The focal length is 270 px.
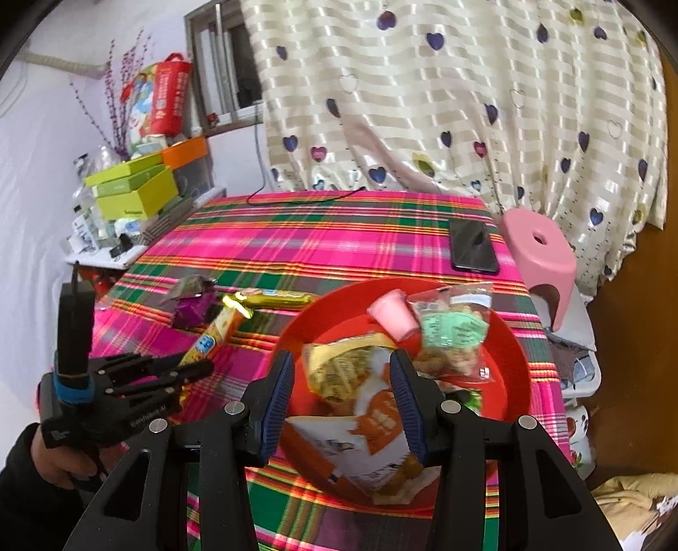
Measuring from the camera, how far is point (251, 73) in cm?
69.4

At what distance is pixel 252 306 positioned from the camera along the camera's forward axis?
331 millimetres

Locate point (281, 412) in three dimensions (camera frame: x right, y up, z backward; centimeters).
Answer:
(-2.1, -5.0, -8.6)

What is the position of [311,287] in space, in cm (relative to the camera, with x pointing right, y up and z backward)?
(-3.7, -1.6, -35.9)

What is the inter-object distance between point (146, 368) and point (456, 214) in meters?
0.570

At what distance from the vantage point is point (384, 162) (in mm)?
636

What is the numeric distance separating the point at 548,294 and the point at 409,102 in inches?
23.13

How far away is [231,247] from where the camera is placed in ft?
1.558

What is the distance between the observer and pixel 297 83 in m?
0.581

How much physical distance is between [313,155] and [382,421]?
2.373ft

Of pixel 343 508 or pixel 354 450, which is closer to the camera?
pixel 354 450

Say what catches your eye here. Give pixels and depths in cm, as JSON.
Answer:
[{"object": "black phone", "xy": [473, 246], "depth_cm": 38.8}, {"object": "basket", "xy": [514, 361], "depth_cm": 18.7}, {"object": "heart-print curtain", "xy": [428, 101], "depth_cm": 52.5}, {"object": "pink stool", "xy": [542, 257], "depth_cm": 44.7}]

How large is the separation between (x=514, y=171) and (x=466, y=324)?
62.5 centimetres

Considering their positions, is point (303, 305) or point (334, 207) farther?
point (334, 207)

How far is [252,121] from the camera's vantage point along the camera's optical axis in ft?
2.406

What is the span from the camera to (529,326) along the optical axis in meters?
0.258

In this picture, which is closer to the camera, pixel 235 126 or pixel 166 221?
pixel 166 221

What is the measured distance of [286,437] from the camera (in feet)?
0.536
